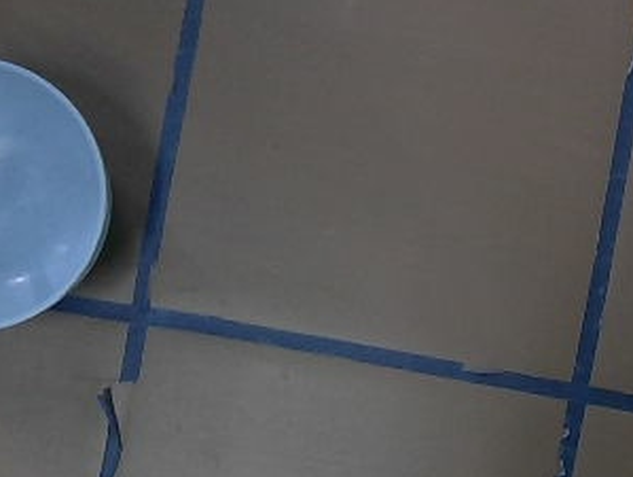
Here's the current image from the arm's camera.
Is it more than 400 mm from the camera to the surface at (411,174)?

Yes.

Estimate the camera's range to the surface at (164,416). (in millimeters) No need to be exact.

Roughly 537 mm.

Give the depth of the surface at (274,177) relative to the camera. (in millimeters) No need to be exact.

Roughly 542 mm.

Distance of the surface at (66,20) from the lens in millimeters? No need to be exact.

Roughly 562 mm.

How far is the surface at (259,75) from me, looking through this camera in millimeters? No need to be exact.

Roughly 548 mm.

